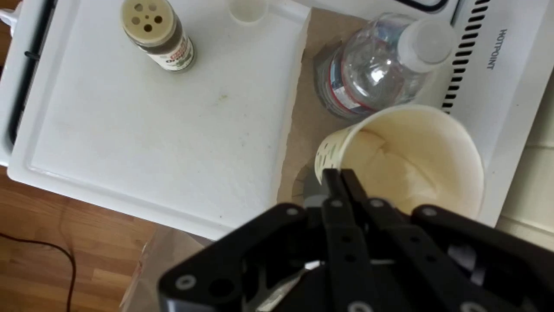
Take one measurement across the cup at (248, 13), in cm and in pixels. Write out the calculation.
Physical span ~ 4.0 cm
Edges: (230, 13), (267, 13)
Span in pixels = 267 - 230 = 37 px
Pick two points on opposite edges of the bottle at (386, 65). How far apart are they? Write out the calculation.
Physical span ~ 6.0 cm
Edges: (359, 30), (413, 98)
Span in pixels = sqrt((413 - 359)**2 + (98 - 30)**2) = 87 px
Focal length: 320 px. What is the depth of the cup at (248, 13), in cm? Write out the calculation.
Distance from the camera = focal length * physical span / span in pixels = 320 * 4.0 / 37 = 34.6 cm
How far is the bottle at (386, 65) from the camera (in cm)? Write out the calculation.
Distance from the camera = focal length * physical span / span in pixels = 320 * 6.0 / 87 = 22.1 cm
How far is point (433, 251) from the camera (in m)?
0.092
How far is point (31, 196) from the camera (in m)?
1.200
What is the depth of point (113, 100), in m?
0.346
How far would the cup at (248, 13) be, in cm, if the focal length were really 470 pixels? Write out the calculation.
Distance from the camera = focal length * physical span / span in pixels = 470 * 4.0 / 37 = 50.8 cm
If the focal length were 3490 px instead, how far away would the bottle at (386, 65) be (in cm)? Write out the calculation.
Distance from the camera = focal length * physical span / span in pixels = 3490 * 6.0 / 87 = 240.7 cm
